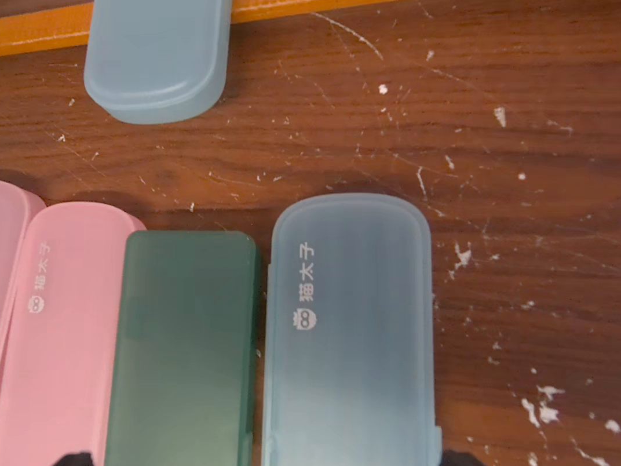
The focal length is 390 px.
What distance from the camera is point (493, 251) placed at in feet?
0.665

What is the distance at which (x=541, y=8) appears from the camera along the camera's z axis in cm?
22.4

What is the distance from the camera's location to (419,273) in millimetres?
184

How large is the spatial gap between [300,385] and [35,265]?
0.168m

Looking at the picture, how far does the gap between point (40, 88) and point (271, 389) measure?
10.06 inches

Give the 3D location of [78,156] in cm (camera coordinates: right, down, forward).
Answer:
(-15.6, -4.8, 24.2)

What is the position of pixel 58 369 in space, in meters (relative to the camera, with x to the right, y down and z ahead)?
(-0.138, 0.070, 0.191)

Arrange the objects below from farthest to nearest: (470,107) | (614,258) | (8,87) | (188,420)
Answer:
(8,87) > (470,107) > (614,258) > (188,420)

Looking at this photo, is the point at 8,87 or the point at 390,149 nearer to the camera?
the point at 390,149

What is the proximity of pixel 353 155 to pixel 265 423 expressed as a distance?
0.136 metres

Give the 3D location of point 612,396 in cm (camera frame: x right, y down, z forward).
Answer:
(12.6, 6.6, 18.5)

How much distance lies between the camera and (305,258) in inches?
7.48

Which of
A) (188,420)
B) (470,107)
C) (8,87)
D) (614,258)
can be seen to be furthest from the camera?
(8,87)

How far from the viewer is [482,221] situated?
0.676 ft

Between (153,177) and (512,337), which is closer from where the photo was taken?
(512,337)

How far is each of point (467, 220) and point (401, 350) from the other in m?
0.071

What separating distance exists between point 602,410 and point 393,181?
0.129 metres

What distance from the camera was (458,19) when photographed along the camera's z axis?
22.8 centimetres

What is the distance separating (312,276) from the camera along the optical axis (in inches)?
7.39

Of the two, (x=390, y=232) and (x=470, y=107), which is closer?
(x=390, y=232)

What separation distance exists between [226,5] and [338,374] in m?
0.184

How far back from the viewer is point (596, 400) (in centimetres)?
18.5

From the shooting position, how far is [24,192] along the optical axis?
0.221 metres
